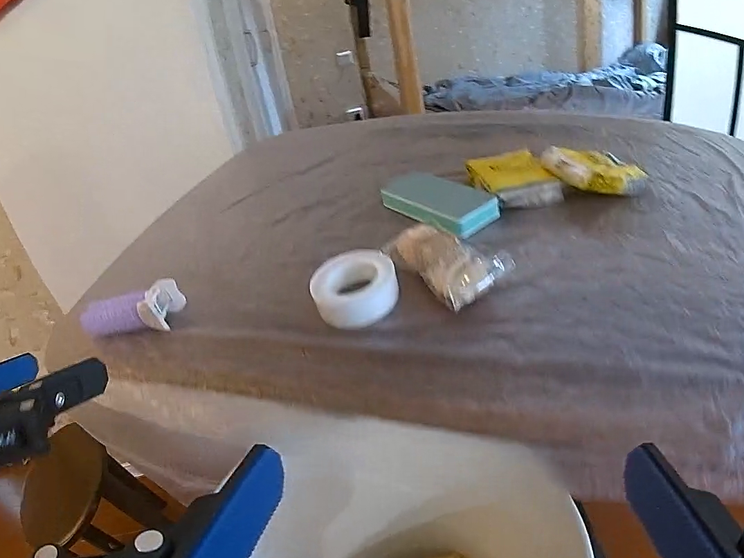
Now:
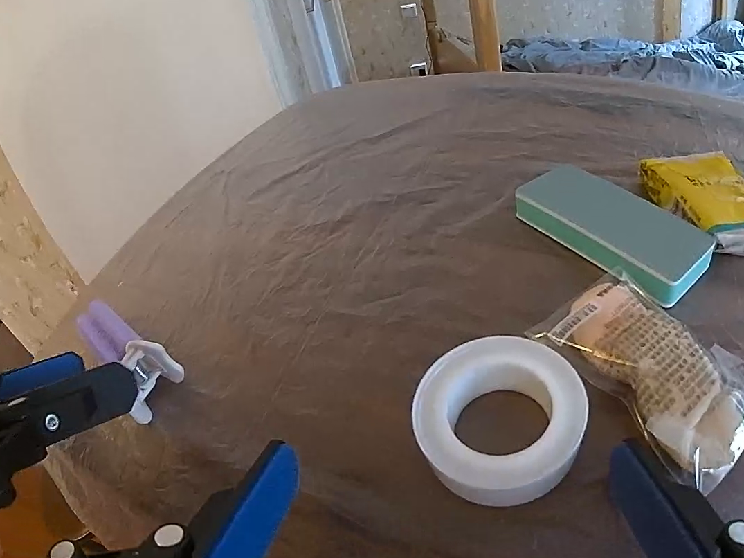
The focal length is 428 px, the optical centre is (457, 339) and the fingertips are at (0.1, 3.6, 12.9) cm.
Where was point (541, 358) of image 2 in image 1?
[374, 256]
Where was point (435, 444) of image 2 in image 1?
[320, 296]
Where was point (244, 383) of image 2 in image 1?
[222, 303]
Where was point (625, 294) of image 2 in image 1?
[428, 227]
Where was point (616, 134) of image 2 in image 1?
[463, 151]
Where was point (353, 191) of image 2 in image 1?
[287, 202]
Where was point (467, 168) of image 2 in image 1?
[361, 182]
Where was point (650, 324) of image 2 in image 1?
[436, 236]
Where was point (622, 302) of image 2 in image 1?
[424, 230]
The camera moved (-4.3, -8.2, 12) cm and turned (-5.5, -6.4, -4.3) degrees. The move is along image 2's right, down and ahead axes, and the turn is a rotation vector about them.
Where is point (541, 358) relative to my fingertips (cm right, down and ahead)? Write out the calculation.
In image 1: (374, 256)
Lens distortion: small
Corrected for the turn = (374, 256) rotated by (5.5, 6.4, 4.3) degrees = (429, 210)
Parallax in y = 210 - 358 = -148 px
Pixels from centre = 210 - 339 = -129 px
Depth = (focal length * move down - pixels from centre * move ahead) / parallax = (428 * (-8.2) - (-129) * 12) / (-148) = (-3509.6 - (-1548)) / (-148) = -1961.6 / (-148) = 13.3 cm
Right of the camera = (x - centre x) * depth / focal length = (541 - 457) * 13.3 / 428 = 2.6 cm
Down from the camera = (y - centre y) * depth / focal length = (358 - 339) * 13.3 / 428 = 0.6 cm
Offset = (right, down, depth) - fingertips = (2.6, 0.6, 13.3) - (0.1, 3.6, 12.9) = (2.5, -3.0, 0.4) cm
If I closed now, would that point be between the fingertips? no
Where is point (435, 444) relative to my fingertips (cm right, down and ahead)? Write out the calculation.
In image 1: (320, 296)
Lens distortion: small
Corrected for the turn = (320, 296) rotated by (5.5, 6.4, 4.3) degrees = (374, 247)
Parallax in y = 247 - 444 = -197 px
Pixels from centre = 247 - 339 = -92 px
Depth = (focal length * move down - pixels from centre * move ahead) / parallax = (428 * (-8.2) - (-92) * 12) / (-197) = (-3509.6 - (-1104)) / (-197) = -2405.6 / (-197) = 12.2 cm
Right of the camera = (x - centre x) * depth / focal length = (435 - 457) * 12.2 / 428 = -0.6 cm
Down from the camera = (y - centre y) * depth / focal length = (444 - 339) * 12.2 / 428 = 3.0 cm
Offset = (right, down, depth) - fingertips = (-0.6, 3.0, 12.2) - (0.1, 3.6, 12.9) = (-0.7, -0.6, -0.7) cm
If I closed now, would that point be between the fingertips? yes
